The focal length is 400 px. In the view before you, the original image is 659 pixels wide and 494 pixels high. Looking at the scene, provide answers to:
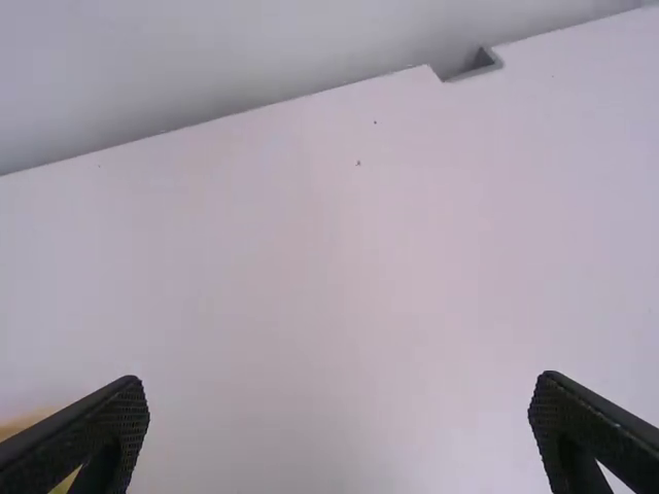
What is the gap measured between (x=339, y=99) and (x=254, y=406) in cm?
25.8

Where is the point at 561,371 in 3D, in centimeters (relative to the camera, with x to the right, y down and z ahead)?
(13.1, 7.1, 23.4)

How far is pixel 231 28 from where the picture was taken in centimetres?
30.4

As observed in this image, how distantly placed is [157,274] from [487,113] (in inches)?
11.45

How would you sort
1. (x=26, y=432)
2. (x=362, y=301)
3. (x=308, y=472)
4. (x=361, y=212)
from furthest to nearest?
(x=361, y=212) → (x=362, y=301) → (x=308, y=472) → (x=26, y=432)

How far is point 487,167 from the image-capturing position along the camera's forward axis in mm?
311

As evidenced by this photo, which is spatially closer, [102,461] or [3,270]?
[102,461]

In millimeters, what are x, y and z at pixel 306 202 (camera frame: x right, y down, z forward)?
(-23, -35, 293)

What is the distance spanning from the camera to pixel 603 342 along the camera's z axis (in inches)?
9.55

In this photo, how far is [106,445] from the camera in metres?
0.079

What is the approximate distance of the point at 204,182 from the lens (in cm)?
30.3

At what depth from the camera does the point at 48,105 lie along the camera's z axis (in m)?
0.299

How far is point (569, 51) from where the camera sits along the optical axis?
386 millimetres

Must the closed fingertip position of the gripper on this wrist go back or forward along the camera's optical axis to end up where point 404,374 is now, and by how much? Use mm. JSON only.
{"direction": "forward", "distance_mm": 138}

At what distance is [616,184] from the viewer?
303mm

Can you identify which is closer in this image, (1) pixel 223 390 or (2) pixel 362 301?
(1) pixel 223 390

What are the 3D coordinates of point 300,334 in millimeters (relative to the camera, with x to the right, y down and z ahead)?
(-23, 51, 244)

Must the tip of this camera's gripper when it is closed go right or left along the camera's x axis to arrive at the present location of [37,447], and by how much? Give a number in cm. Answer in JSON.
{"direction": "left", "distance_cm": 4.7}

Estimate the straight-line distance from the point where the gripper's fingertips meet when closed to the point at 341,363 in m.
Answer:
0.144

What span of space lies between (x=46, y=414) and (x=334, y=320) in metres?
0.166

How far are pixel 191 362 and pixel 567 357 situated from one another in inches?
8.80

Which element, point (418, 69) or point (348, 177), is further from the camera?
point (418, 69)

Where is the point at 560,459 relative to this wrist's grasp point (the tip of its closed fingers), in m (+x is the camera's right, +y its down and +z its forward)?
(0.046, 0.009, -0.012)

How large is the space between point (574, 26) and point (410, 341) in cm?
38.7

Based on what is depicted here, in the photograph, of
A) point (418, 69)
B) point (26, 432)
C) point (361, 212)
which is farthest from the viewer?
point (418, 69)

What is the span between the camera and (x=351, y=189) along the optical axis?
29.9cm

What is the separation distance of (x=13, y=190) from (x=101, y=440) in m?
0.307
